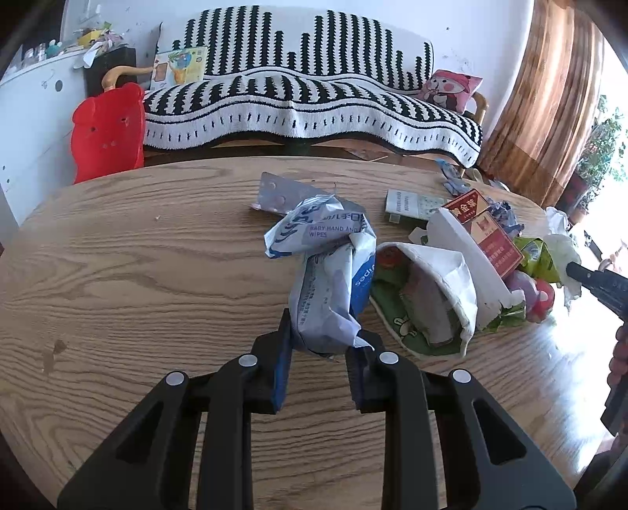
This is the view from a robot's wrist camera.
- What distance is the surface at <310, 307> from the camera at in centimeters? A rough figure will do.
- It's about 10 cm away.
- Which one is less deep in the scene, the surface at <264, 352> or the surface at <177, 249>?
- The surface at <264, 352> is the nearer one.
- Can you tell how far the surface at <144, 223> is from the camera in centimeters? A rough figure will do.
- About 20 cm.
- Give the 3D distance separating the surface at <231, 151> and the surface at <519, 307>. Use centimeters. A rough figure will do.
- Approximately 85 cm.
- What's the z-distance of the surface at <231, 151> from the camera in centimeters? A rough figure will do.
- Depth: 74 cm.
